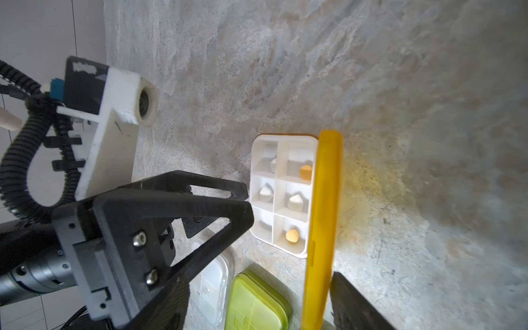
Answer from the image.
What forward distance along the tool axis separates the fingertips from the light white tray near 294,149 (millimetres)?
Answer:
The light white tray near 294,149: 95 mm.
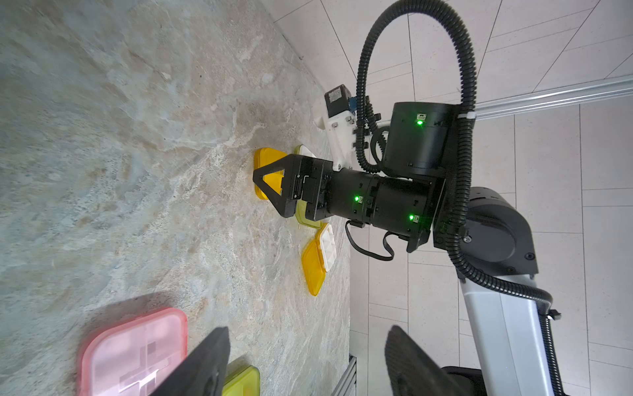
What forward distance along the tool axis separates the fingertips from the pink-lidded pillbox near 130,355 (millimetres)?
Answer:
The pink-lidded pillbox near 130,355: 43 mm.
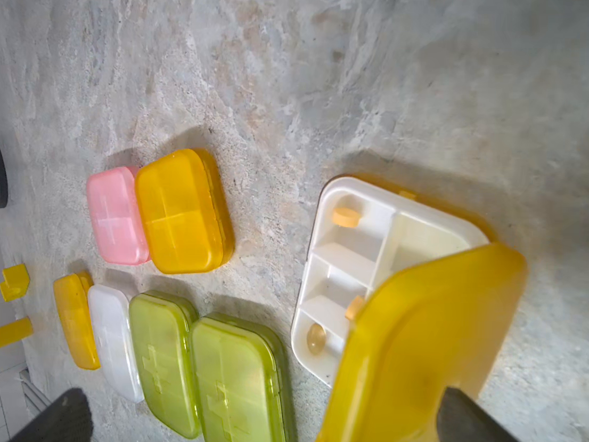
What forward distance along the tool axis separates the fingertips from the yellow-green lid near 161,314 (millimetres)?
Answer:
The yellow-green lid near 161,314: 137 mm.
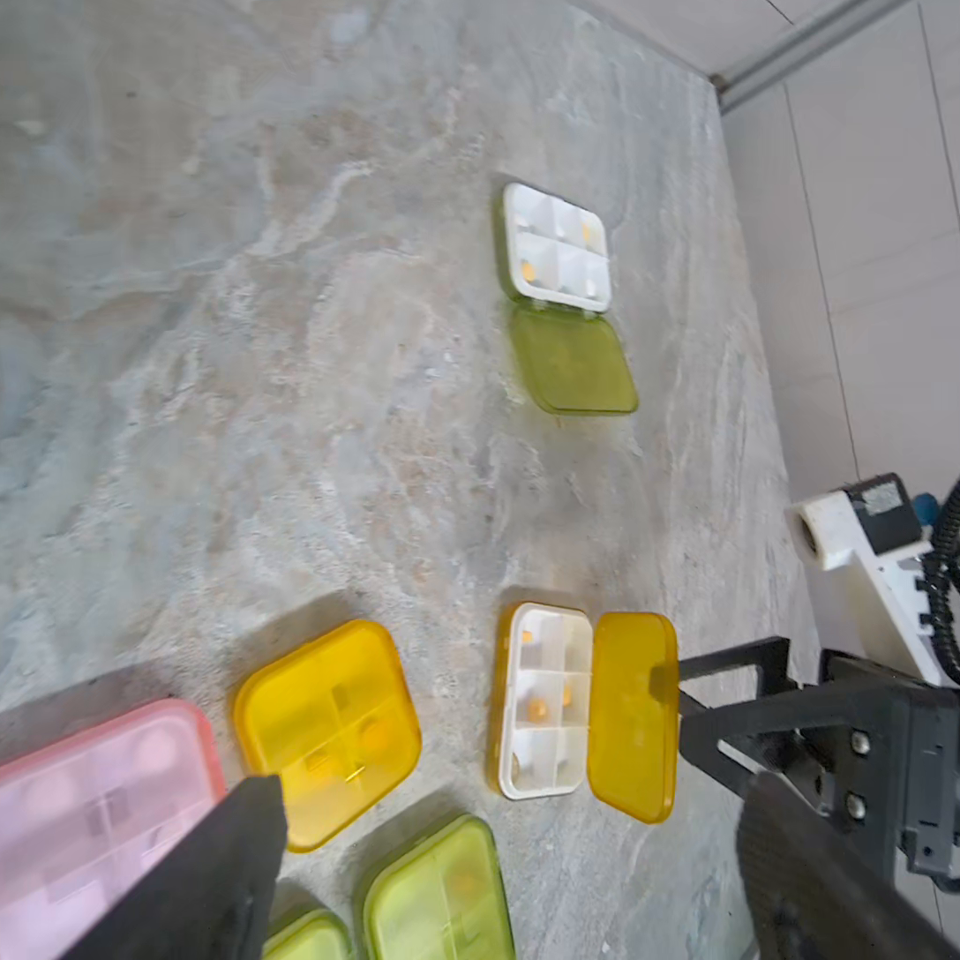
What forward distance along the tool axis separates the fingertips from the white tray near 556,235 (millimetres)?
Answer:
The white tray near 556,235: 339 mm.
